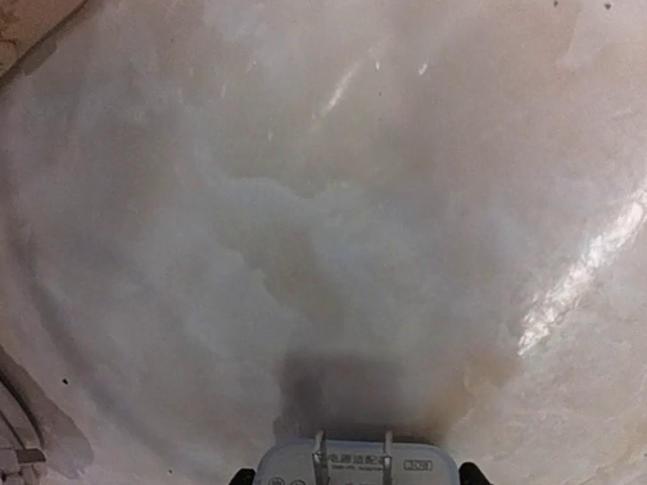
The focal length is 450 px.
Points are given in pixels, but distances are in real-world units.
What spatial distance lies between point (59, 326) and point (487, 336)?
4.30 inches

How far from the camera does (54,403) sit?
0.122m

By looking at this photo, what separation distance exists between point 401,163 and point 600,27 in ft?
0.150

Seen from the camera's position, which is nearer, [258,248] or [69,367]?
[258,248]

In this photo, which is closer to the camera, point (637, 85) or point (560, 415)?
point (637, 85)

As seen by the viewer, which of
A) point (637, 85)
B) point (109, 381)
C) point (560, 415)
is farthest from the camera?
point (109, 381)

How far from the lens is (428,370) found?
93 millimetres

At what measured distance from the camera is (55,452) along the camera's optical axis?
13.3cm

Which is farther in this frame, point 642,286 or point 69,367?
point 69,367

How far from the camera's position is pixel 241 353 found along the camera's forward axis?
100 millimetres

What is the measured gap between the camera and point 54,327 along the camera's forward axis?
11.1 centimetres

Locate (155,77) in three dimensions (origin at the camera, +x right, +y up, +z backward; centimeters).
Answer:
(-3.4, 3.3, -8.3)

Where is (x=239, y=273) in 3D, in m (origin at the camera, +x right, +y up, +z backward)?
(-0.018, -0.006, -0.093)

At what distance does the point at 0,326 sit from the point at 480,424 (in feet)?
0.463

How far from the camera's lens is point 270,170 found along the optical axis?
0.085 m

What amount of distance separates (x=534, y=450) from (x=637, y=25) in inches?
3.86

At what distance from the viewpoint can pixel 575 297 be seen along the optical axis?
81 millimetres

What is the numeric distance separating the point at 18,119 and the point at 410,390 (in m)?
0.114

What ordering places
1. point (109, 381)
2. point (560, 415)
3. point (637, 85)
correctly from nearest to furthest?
point (637, 85) → point (560, 415) → point (109, 381)

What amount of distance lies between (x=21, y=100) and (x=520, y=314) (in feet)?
0.407

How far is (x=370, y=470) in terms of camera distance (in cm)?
8.1

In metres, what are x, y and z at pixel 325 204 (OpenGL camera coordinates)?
(0.000, 0.007, -0.085)

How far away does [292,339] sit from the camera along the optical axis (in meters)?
0.097
